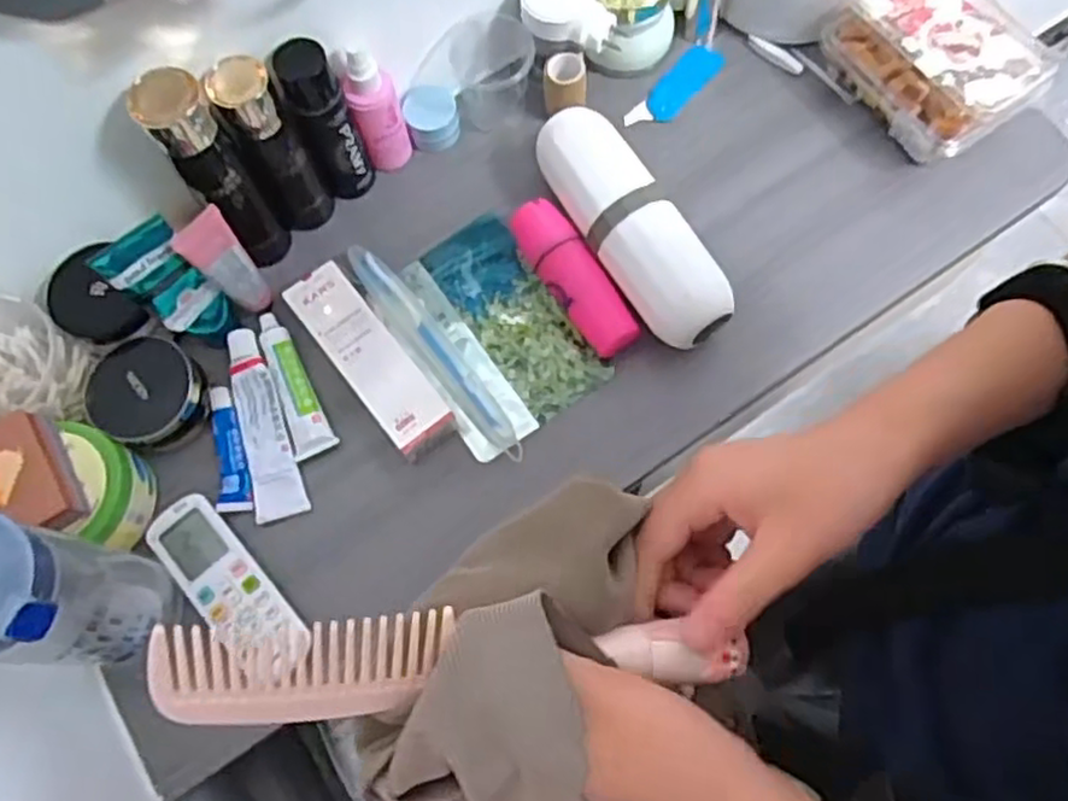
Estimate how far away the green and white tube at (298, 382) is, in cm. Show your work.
Edges: (260, 315), (323, 452)
Real span ≈ 11.1 cm
Span in the image = sqrt((323 - 260)^2 + (452 - 315)^2) = 151 px
Focal length ≈ 820 px
Distance from the camera = focal length * real span / span in the image = 820 * 11.1 / 151 = 60.3 cm
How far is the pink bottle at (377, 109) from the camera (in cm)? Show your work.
Edges: (355, 48), (396, 170)
Real span ≈ 9.7 cm
Span in the image = sqrt((396 - 355)^2 + (170 - 48)^2) = 129 px
Distance from the camera = focal length * real span / span in the image = 820 * 9.7 / 129 = 61.7 cm
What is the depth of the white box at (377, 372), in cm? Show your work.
Edges: (307, 276), (432, 440)
Real span ≈ 15.3 cm
Span in the image = sqrt((432 - 307)^2 + (440 - 276)^2) = 206 px
Distance from the camera = focal length * real span / span in the image = 820 * 15.3 / 206 = 60.9 cm
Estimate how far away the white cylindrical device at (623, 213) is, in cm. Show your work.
Edges: (553, 115), (711, 333)
Real span ≈ 20.0 cm
Span in the image = sqrt((711 - 553)^2 + (333 - 115)^2) = 269 px
Distance from the camera = focal length * real span / span in the image = 820 * 20.0 / 269 = 61.0 cm
